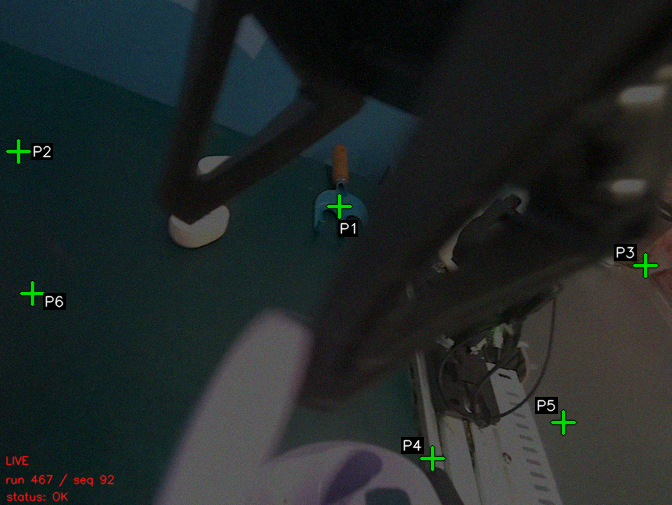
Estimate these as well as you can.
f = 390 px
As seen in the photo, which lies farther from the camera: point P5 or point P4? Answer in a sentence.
The farther one is point P5.

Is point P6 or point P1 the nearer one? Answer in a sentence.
Point P6 sits closer.

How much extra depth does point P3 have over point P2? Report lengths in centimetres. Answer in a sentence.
That's about 37.7cm.

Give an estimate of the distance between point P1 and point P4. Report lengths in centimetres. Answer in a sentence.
I'd say 29.7cm.

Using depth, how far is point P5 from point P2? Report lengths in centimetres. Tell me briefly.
61.3cm or so.

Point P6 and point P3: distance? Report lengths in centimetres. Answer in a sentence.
It's about 94.6cm.

